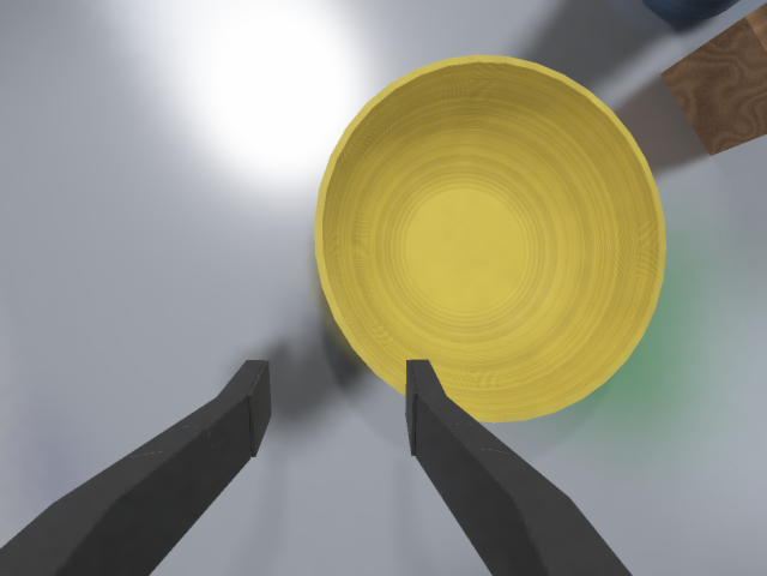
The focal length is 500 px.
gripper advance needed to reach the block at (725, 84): 10.5 cm.
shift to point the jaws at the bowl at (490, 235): Right 7.2 cm, then up 3.7 cm.
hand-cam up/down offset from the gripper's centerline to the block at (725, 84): Up 11.0 cm.
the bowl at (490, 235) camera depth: 24.8 cm.
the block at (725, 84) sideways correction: Right 18.7 cm.
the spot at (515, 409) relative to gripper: Right 7.0 cm, then down 2.5 cm, then forward 3.0 cm.
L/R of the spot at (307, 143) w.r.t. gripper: Left.
